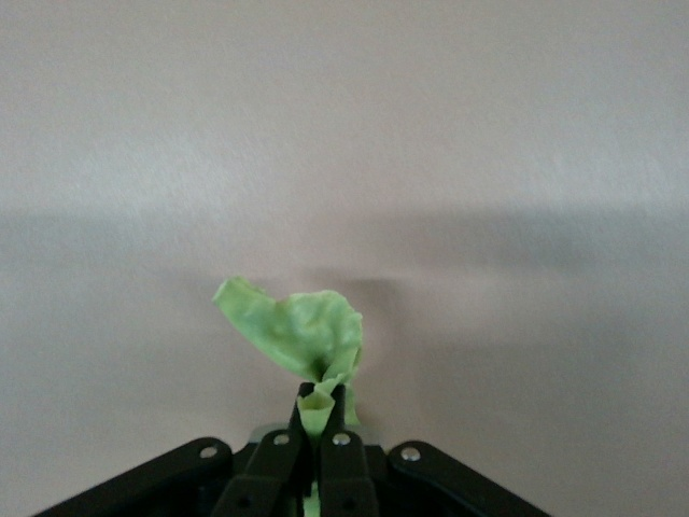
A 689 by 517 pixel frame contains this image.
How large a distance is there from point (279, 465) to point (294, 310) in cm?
5.3

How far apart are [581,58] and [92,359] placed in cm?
30.1

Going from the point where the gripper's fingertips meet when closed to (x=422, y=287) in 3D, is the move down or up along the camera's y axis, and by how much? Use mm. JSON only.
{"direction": "up", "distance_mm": 50}

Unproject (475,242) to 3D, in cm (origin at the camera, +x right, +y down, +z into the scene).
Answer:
(6.6, -1.1, 21.7)

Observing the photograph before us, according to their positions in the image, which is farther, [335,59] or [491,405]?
[491,405]

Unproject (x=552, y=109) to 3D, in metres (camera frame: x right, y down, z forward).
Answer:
(0.103, -0.077, 0.208)

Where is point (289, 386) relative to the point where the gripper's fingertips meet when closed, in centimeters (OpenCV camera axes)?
(-2.2, 0.5, 6.4)

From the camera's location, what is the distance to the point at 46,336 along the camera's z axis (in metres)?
0.228

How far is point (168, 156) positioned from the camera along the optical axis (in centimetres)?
21.4

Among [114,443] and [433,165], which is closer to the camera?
[433,165]

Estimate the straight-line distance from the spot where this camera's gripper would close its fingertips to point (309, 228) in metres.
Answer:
0.096

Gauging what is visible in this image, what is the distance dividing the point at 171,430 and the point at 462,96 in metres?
0.238

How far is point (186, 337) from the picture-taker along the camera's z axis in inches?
8.88

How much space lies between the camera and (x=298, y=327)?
14.6 centimetres

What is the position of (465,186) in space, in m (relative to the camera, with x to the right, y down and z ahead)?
(0.060, -0.039, 0.214)

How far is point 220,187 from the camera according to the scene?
21.5cm

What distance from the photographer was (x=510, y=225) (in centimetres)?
21.6

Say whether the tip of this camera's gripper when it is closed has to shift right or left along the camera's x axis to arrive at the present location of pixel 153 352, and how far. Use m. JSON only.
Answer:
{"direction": "left", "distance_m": 0.096}

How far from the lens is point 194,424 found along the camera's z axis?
23.3 centimetres

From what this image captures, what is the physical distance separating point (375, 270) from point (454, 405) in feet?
0.285

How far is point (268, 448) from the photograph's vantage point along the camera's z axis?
0.382 feet

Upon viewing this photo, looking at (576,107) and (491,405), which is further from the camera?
(491,405)

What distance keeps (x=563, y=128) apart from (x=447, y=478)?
183 mm

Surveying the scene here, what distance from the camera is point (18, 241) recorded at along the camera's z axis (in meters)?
0.222

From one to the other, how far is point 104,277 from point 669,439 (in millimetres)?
321
